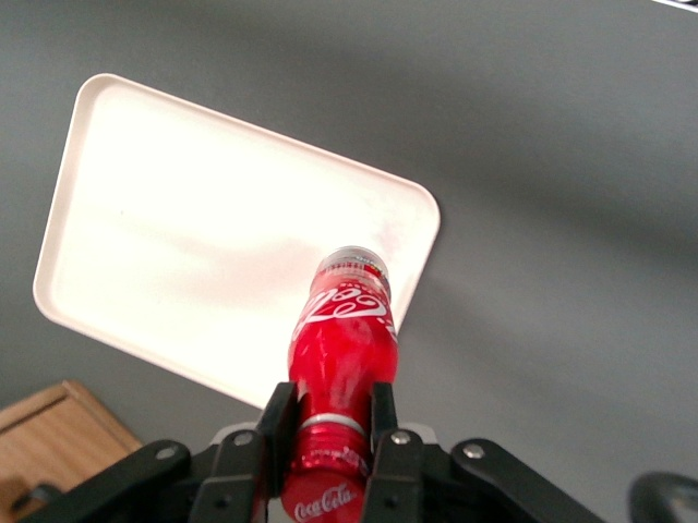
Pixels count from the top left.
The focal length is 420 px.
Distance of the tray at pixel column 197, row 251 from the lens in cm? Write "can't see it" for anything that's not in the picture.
41.2 centimeters
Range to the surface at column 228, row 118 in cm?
39.2 centimeters
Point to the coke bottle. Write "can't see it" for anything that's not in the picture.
column 340, row 339
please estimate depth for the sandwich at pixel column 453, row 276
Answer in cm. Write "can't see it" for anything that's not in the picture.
can't see it
